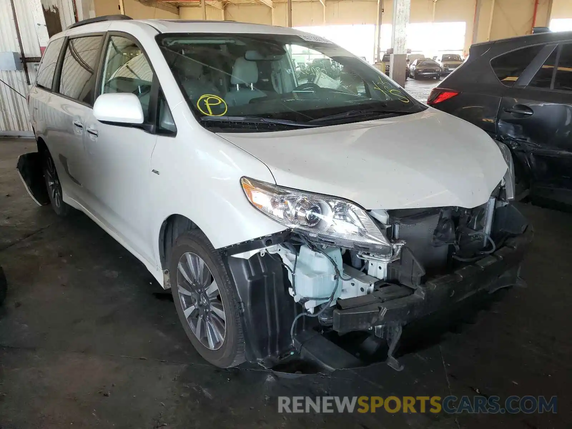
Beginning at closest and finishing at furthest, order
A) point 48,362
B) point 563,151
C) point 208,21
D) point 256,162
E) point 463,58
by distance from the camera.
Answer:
point 256,162 < point 48,362 < point 208,21 < point 563,151 < point 463,58

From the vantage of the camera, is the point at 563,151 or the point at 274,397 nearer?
the point at 274,397

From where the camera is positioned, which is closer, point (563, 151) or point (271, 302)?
point (271, 302)

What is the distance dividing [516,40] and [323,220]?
336 centimetres

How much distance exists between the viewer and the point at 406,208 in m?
1.71

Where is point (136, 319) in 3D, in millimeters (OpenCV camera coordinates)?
(-901, 631, 2598)

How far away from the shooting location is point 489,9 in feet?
77.7

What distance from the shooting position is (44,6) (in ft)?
23.8

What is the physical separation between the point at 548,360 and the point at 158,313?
2177 millimetres

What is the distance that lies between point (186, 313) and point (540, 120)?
10.6 ft

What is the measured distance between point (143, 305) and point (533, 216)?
361 centimetres

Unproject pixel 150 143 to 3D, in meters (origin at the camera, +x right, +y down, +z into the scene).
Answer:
(-0.68, -0.35, 2.14)

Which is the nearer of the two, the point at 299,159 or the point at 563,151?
the point at 299,159

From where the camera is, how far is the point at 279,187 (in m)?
1.64

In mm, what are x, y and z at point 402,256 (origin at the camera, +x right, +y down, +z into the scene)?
(462, 165, 1703)

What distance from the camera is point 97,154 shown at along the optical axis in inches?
108

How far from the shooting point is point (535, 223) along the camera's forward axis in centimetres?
396

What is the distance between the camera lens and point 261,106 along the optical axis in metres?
2.17

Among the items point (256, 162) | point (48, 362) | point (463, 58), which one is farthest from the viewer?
point (463, 58)

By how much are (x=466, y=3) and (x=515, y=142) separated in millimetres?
24984

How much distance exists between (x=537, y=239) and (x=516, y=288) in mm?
1018

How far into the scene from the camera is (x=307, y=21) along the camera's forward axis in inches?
1083

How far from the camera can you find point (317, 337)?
190 cm
